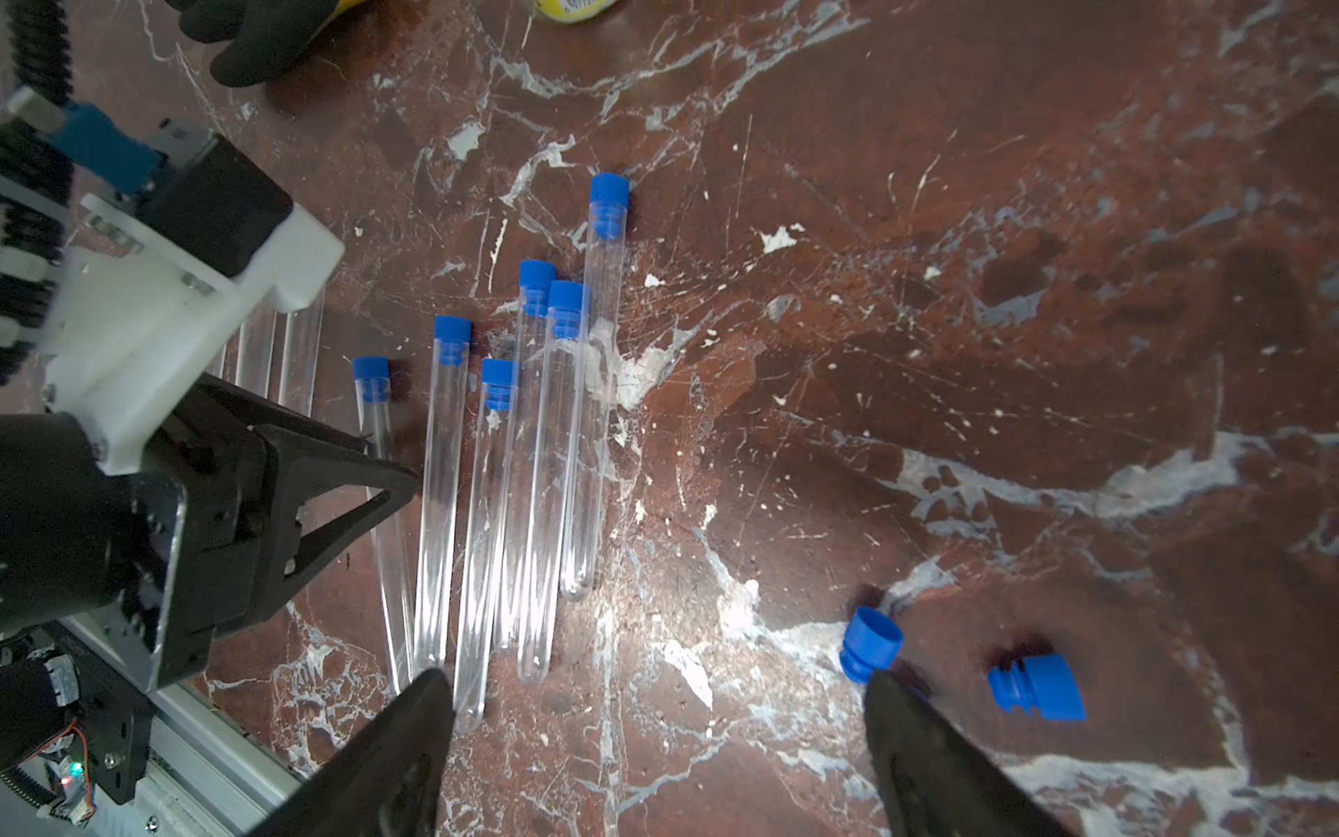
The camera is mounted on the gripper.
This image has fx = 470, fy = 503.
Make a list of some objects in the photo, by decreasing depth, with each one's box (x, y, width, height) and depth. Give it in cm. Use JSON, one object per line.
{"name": "blue plastic cap", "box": [352, 356, 38, 24], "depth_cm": 23.4}
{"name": "clear test tube", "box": [453, 359, 62, 375], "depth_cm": 22.0}
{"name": "clear test tube", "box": [414, 316, 58, 356], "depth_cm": 21.5}
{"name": "blue plastic cap", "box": [434, 315, 38, 29], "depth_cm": 21.4}
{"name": "clear test tube", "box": [517, 280, 67, 405], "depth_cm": 20.3}
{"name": "blue plastic cap", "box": [481, 358, 34, 29], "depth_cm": 20.2}
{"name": "clear test tube", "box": [493, 260, 64, 390], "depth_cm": 19.4}
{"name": "blue plastic cap", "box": [520, 259, 37, 35], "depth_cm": 19.4}
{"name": "blue plastic cap", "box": [549, 280, 36, 34], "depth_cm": 19.0}
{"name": "clear test tube", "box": [561, 173, 69, 427], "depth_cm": 18.2}
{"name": "blue plastic cap", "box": [590, 172, 40, 37], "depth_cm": 18.2}
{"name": "blue plastic cap", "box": [839, 607, 66, 78], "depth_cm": 14.9}
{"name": "blue plastic cap", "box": [988, 654, 99, 67], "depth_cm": 13.5}

